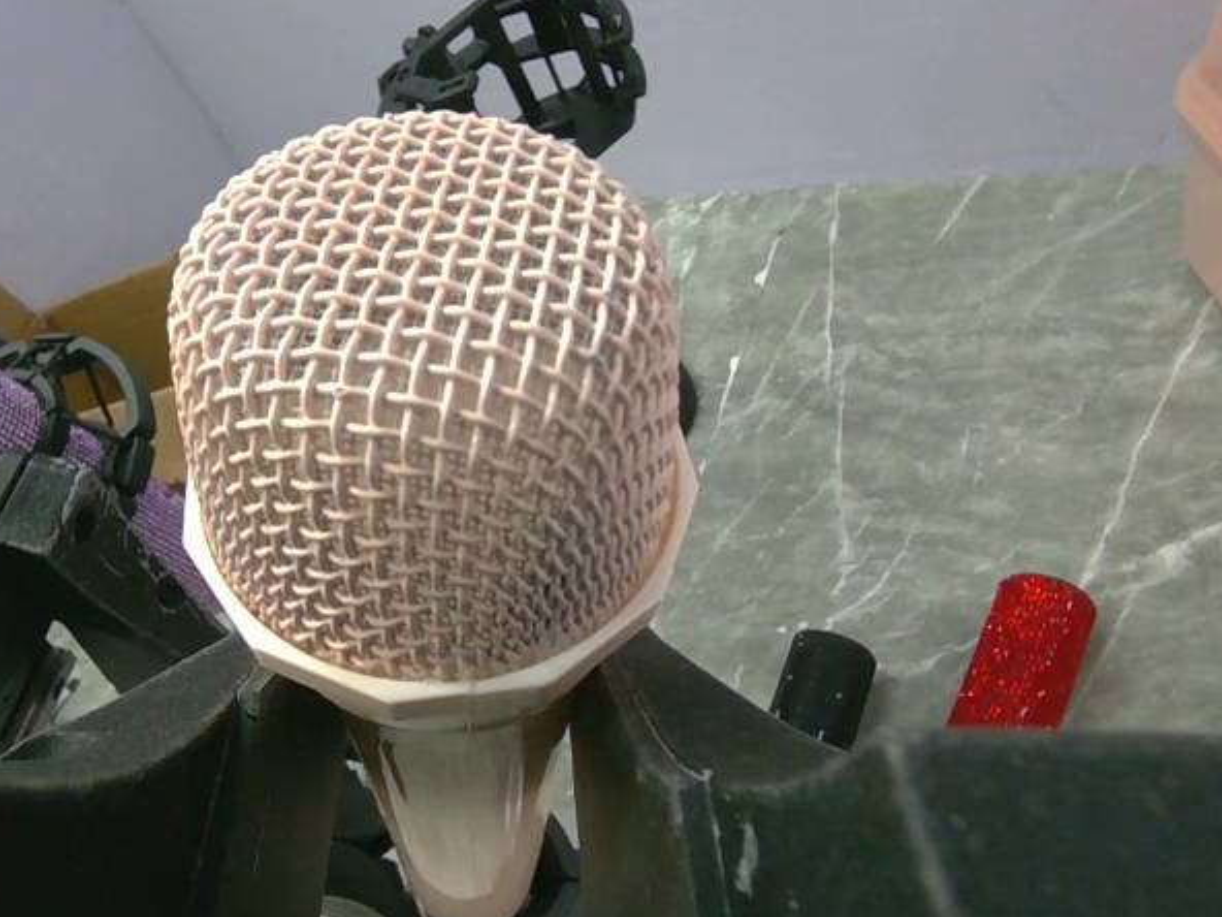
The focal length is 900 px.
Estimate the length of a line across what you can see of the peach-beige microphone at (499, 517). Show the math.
Actual size ≈ 5.0 cm
Edge pixels: (182, 539), (695, 505)
Apparent size = √((695 - 182)² + (539 - 505)²) = 514 px
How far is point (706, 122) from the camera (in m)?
0.64
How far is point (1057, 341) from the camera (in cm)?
49.3
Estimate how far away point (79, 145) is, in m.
0.75
